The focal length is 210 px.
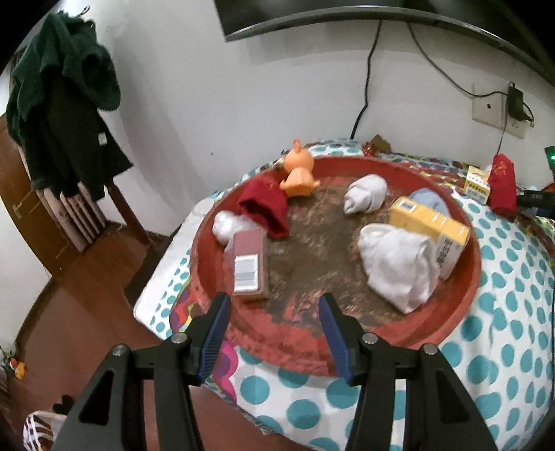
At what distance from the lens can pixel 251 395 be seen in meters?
0.134

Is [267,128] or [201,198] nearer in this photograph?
[267,128]

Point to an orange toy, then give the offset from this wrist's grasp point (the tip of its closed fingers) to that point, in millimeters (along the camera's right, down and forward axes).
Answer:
(298, 173), offset (35, -126, 156)

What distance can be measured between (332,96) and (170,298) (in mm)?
577

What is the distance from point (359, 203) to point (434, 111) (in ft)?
1.084

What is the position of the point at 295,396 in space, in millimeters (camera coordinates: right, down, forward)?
(16, 119, 128)

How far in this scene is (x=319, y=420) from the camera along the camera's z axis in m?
0.110

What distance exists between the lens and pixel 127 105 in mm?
636

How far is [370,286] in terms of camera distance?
18.2 centimetres

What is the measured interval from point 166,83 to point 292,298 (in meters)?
0.763

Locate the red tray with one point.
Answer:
(450, 322)

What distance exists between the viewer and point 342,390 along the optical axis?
124 mm

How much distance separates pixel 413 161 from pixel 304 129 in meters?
0.272

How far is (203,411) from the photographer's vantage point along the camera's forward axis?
2.035ft

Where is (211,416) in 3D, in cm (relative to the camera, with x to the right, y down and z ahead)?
(-25.1, 70.6, 60.5)

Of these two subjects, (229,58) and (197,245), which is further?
(229,58)

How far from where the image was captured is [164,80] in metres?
0.500

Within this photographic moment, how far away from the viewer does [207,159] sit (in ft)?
2.241

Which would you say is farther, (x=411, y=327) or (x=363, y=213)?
(x=363, y=213)
